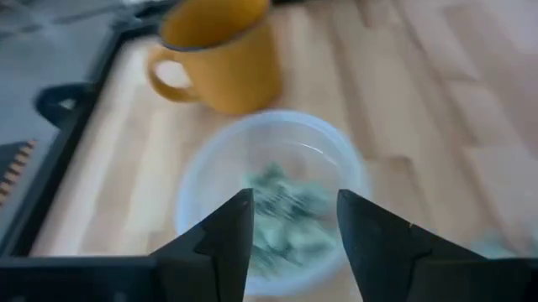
In the photo, the cup at (215, 33) is found to the left of the gripper.
The axial distance from the jaws to the cup at (215, 33) is 23.0 centimeters.
In the gripper frame, the cup at (215, 33)'s up/down displacement from the approach line is 7.8 centimeters up.
